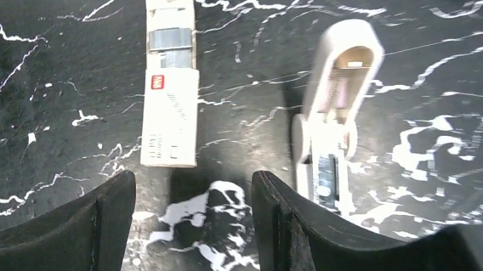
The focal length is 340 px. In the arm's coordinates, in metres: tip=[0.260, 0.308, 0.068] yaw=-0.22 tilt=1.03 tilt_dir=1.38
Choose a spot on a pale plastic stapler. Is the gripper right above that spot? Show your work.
Pale plastic stapler: pixel (333, 111)
Spot straight below the gripper: (199, 179)
Offset right in the image ~ 0.072 m
Offset up in the image ~ 0.035 m
Image right, in the arm's axes = (cos(yaw), sin(yaw)) = (cos(-0.22), sin(-0.22)) = (0.976, -0.218)
Image up, in the arm's axes = (-sin(yaw), cos(yaw)) = (0.218, 0.976)
Move = offset right * image right + offset up * image up = 0.072 * (0.976, -0.218) + 0.035 * (0.218, 0.976) = (0.078, 0.018) m
Goal = tip + move = (0.260, 0.308) + (0.078, 0.018) = (0.338, 0.326) m
Length of the move = sqrt(0.078**2 + 0.018**2) = 0.080 m
Lined up (within 0.02 m)? 0.080 >= 0.02, so no
